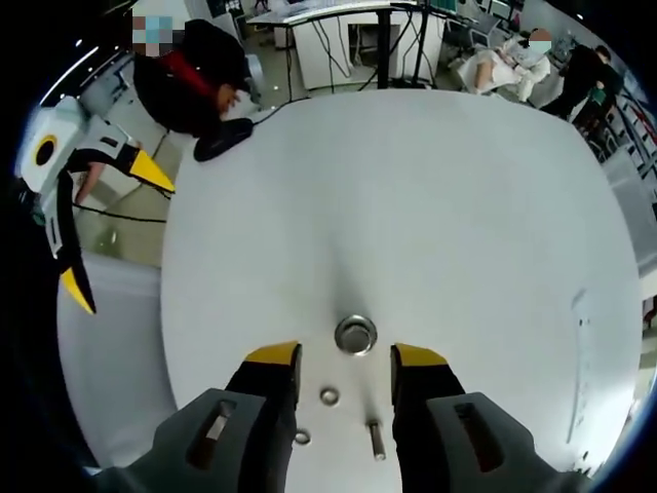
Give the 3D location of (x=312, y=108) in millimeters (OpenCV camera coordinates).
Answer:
(-39, -238, 305)

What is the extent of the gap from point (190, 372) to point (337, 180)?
0.979 ft

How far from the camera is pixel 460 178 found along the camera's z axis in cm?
24.0

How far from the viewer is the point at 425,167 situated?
24.9 cm

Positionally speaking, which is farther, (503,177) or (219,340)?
(503,177)

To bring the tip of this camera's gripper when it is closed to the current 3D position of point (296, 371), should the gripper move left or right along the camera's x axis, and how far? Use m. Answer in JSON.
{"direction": "left", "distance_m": 0.022}

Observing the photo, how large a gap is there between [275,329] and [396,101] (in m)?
0.39

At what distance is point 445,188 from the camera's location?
237 millimetres

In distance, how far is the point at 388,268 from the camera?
212 millimetres

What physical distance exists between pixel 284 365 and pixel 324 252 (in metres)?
0.15

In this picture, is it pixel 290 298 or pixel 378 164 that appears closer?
pixel 290 298

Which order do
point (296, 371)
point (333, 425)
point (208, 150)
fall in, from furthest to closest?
point (208, 150), point (333, 425), point (296, 371)

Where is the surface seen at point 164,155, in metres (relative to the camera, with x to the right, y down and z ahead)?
(-1.477, -0.827, 1.306)

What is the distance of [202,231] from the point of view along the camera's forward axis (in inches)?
9.75

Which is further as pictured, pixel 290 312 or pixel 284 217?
pixel 284 217

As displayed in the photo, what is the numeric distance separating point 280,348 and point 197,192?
287 mm

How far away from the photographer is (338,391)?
0.583ft

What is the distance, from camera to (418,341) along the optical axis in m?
0.19

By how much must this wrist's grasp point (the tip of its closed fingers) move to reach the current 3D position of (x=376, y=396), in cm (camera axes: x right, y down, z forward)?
(3.4, 7.7, 4.7)

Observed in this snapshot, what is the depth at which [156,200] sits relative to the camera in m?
1.29

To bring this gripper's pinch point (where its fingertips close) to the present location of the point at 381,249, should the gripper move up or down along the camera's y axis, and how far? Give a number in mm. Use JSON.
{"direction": "up", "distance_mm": 64}

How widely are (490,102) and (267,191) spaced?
1.631 feet

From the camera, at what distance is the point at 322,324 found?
20.1 centimetres

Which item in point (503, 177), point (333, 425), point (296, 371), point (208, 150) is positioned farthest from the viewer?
point (208, 150)

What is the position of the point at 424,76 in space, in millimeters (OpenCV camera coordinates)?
(658, -1307, 1135)

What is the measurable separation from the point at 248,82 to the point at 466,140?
0.98 metres

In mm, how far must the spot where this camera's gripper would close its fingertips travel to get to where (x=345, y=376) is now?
80
